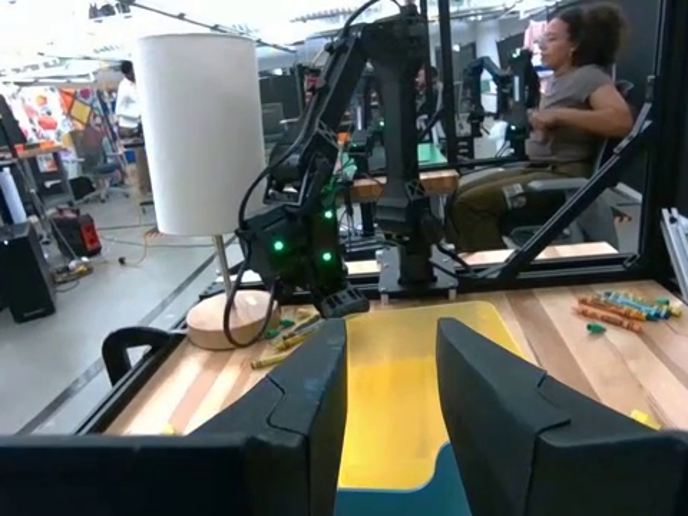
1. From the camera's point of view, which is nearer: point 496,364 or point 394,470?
Point 496,364
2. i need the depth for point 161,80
Approximately 54.0 centimeters
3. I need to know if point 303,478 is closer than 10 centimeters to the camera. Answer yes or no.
Yes
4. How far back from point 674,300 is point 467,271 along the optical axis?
Approximately 13.9 centimeters
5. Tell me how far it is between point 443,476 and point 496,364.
Approximately 25.4 centimeters
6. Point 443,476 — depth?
Approximately 29.7 centimeters
